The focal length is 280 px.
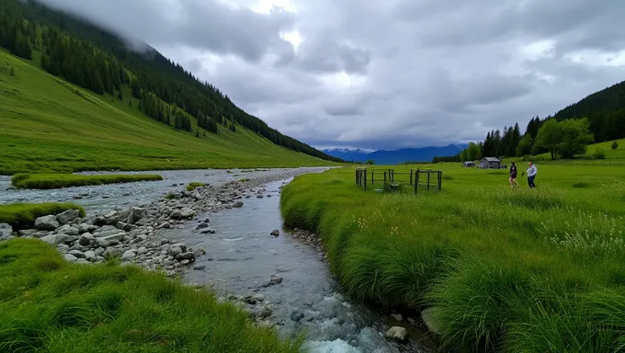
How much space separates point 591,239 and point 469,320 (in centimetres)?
526

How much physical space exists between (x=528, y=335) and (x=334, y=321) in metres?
4.38

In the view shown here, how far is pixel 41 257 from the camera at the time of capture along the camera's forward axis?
8.00 meters

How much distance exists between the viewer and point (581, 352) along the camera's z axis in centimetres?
399

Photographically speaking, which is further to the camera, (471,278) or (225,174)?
(225,174)

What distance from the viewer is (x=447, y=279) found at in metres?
6.68

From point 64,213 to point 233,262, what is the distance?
1290 centimetres

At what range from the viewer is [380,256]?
28.2 ft

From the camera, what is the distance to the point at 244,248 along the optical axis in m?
13.8

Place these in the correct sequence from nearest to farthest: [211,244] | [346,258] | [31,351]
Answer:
[31,351], [346,258], [211,244]

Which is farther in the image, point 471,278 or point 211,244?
point 211,244

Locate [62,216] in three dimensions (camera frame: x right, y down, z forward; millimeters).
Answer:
(-14994, 2394, 16797)

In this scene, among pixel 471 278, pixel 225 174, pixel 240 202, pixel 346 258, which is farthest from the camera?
pixel 225 174

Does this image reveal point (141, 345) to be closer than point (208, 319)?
Yes

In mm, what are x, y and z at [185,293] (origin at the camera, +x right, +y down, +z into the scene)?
(-2857, 2630, 6297)

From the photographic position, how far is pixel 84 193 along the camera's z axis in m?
30.0

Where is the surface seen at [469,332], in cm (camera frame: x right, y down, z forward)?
(319, 317, 571)

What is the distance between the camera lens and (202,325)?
189 inches

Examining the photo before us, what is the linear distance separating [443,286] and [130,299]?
22.7 ft

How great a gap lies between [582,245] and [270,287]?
8797 mm

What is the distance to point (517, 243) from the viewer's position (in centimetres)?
813

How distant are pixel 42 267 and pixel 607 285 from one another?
1299 cm

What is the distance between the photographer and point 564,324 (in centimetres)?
436
